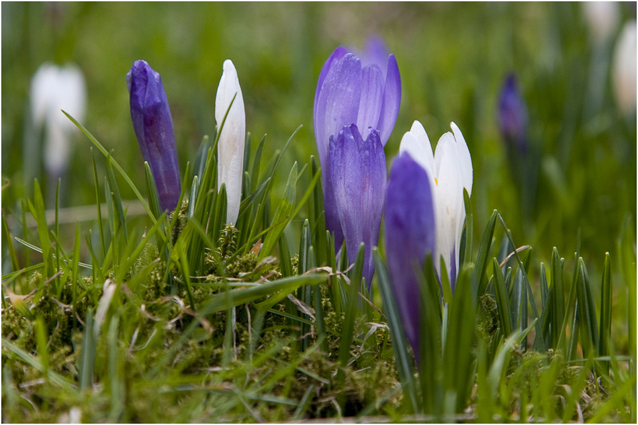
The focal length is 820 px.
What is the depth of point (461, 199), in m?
0.191
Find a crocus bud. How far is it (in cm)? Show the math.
Pixel: (354, 107)
Edges: (336, 244), (372, 42)
Span in the image = √((372 - 336)² + (244 - 42)²) = 205 px
Actual span ≈ 5.1 cm
Depth = focal length · actual span / span in the image = 820 · 5.1 / 205 = 20.4 cm
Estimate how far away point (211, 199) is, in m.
0.205
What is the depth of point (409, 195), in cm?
17.4
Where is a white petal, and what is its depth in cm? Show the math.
Pixel: (231, 138)
Edges: (228, 59), (232, 221)
Span in the image = √((232 - 228)² + (221 - 59)²) = 162 px
Actual span ≈ 4.1 cm
Depth = focal length · actual span / span in the image = 820 · 4.1 / 162 = 20.8 cm
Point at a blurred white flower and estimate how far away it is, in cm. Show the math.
Pixel: (444, 188)
Edges: (418, 121), (452, 290)
Span in the image = √((452 - 418)² + (290 - 121)²) = 172 px
Actual span ≈ 4.0 cm
Depth = focal length · actual span / span in the image = 820 · 4.0 / 172 = 19.1 cm
